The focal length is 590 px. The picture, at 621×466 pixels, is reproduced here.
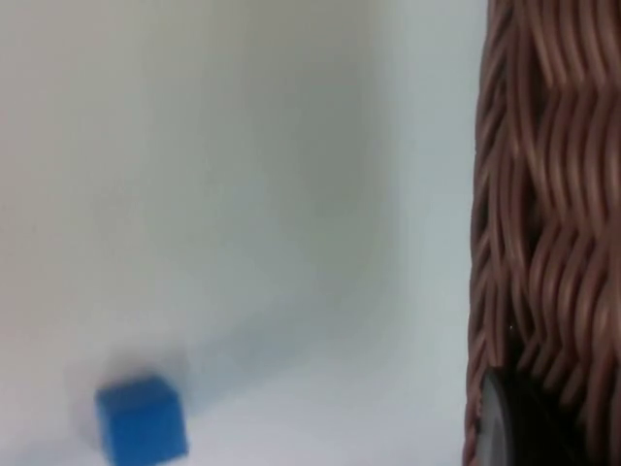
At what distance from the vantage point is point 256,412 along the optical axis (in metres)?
0.29

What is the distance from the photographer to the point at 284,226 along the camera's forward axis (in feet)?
0.96

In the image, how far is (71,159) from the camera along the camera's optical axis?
0.802 feet

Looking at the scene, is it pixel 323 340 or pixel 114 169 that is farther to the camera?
pixel 323 340

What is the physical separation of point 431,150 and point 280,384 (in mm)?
152

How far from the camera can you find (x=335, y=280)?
0.31 meters

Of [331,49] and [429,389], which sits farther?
[429,389]

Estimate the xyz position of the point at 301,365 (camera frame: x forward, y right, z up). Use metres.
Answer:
(0.303, -0.007, -0.062)

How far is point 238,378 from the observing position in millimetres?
286

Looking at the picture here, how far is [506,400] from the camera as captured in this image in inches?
4.89

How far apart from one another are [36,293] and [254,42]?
147mm

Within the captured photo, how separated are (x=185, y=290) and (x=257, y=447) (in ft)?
0.29

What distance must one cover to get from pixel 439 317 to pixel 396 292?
0.04 metres

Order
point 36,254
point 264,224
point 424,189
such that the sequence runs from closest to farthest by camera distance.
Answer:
point 36,254 < point 264,224 < point 424,189

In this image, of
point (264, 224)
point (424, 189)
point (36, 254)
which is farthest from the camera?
point (424, 189)

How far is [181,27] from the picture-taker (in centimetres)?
26.3

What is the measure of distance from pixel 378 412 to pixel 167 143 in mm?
181

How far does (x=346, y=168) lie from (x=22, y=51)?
6.08 inches

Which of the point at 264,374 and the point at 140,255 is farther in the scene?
the point at 264,374

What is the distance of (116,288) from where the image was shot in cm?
25.6

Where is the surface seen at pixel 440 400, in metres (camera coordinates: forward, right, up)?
(0.348, 0.073, -0.091)

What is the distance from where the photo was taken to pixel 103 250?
0.25 m

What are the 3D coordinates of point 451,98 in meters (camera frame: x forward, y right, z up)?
(0.340, 0.078, 0.083)
